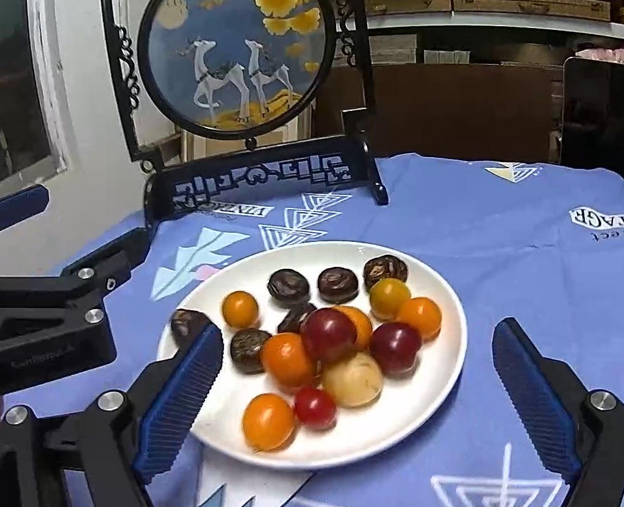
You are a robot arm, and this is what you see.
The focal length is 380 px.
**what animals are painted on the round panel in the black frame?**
two white deer

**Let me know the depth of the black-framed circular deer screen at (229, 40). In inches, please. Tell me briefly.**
Close to 19.0 inches.

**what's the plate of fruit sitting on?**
a blue printed tablecloth

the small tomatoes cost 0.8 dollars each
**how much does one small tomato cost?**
one small tomato costs 0.8 dollars.

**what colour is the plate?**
white

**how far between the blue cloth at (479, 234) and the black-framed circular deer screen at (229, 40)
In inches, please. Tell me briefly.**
17.6 inches

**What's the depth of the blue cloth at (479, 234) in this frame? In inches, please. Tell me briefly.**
About 16.9 inches.

